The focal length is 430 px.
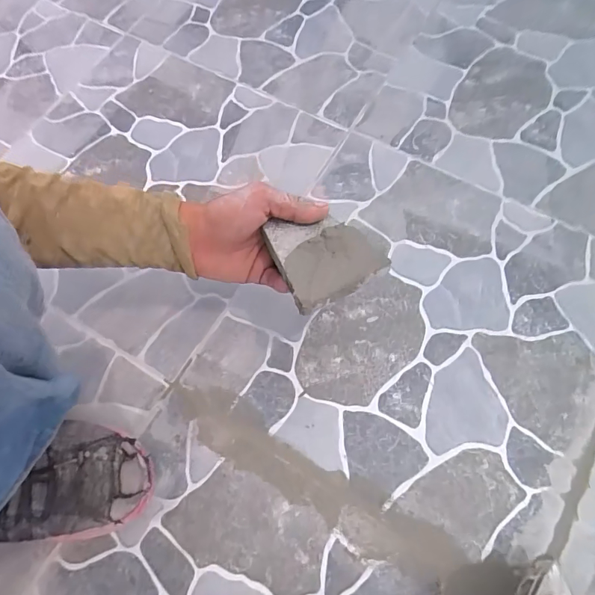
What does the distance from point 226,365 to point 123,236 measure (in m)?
0.187

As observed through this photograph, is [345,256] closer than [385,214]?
Yes

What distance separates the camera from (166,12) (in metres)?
0.685

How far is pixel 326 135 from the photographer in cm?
58.2

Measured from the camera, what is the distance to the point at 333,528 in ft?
1.344

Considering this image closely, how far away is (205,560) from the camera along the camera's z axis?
40.5cm

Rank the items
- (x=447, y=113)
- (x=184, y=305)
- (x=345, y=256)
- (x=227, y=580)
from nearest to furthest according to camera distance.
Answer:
(x=345, y=256)
(x=227, y=580)
(x=184, y=305)
(x=447, y=113)

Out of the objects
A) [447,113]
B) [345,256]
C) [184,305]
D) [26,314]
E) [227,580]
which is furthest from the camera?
[447,113]

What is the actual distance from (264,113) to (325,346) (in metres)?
0.345

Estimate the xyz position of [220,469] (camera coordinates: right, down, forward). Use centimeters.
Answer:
(-7.8, 17.4, 43.3)

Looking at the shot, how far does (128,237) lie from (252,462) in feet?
0.821

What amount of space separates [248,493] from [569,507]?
309 mm

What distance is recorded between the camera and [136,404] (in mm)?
464

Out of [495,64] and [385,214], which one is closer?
[385,214]

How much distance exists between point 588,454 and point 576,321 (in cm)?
14.1

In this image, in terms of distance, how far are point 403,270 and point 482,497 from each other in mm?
249

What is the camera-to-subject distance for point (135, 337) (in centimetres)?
49.5

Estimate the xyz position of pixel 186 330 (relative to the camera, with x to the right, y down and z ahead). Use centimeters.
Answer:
(-12.8, 3.7, 49.1)

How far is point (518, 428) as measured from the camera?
0.435 meters

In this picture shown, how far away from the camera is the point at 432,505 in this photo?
41.2 cm

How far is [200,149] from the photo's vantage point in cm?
57.6

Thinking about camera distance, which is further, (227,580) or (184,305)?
(184,305)

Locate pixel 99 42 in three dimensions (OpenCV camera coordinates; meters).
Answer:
(-0.309, -0.400, 0.668)
